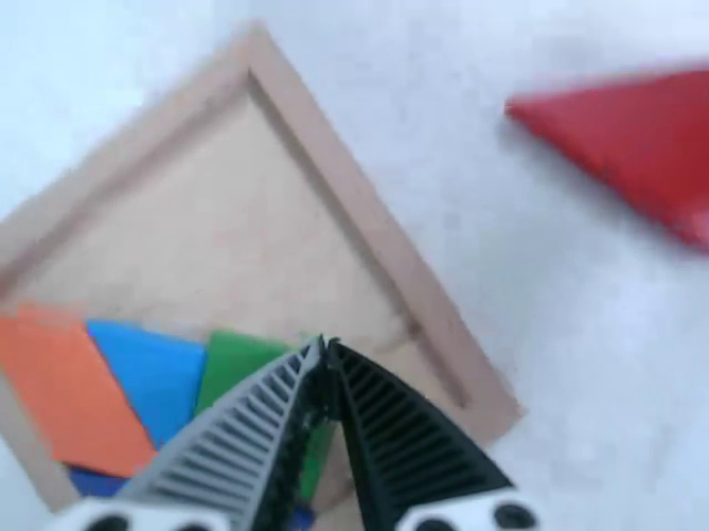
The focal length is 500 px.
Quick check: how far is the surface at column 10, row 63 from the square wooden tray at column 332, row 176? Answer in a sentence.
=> The estimated distance from the square wooden tray at column 332, row 176 to the surface at column 10, row 63 is 9.7cm.
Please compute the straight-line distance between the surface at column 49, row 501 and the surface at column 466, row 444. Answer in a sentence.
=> Taking depth into account, the surface at column 49, row 501 and the surface at column 466, row 444 are 12.5cm apart.
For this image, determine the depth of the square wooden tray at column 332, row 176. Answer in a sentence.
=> The range from the camera to the square wooden tray at column 332, row 176 is 13.7cm.
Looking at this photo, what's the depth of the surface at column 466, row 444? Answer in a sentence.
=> In this image, the depth of the surface at column 466, row 444 is roughly 9.0cm.
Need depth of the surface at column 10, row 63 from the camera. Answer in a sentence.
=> The distance from the camera to the surface at column 10, row 63 is 14.1cm.
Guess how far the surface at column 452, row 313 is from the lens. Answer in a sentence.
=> The camera is separated from the surface at column 452, row 313 by 13.3cm.
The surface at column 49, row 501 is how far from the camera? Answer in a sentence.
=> The estimated depth of the surface at column 49, row 501 from the camera is 14.3cm.
